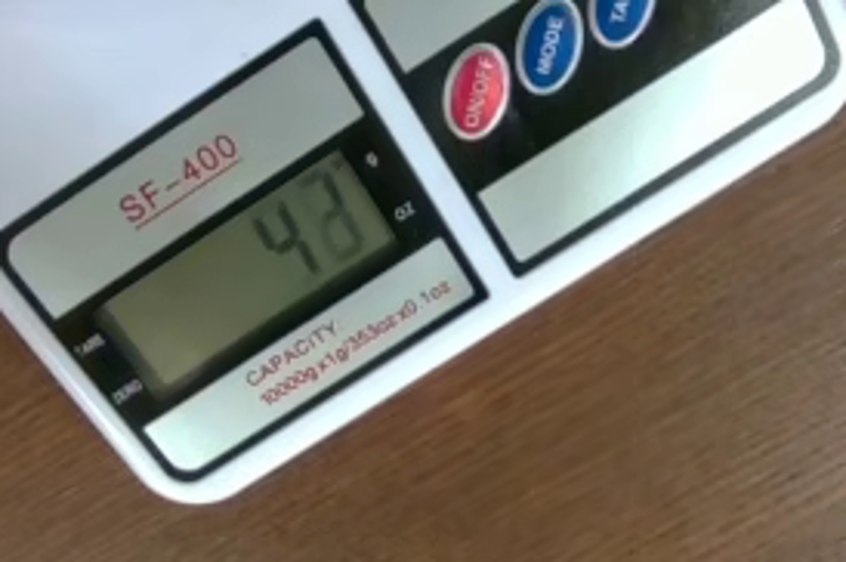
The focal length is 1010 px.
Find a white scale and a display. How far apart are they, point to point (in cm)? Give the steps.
White scale: at (288, 94), depth ≈ 16.7 cm
Display: at (307, 233), depth ≈ 17.6 cm
Offset across the image ≈ 2.2 cm
Depth offset = 17.6 - 16.7 = 0.9 cm
Distance = √(offset across the image² + depth offset²) = √(2.2² + 0.9²) = 2.4 cm
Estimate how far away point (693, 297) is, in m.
0.20
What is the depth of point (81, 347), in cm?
17.8
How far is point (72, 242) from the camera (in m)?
0.17
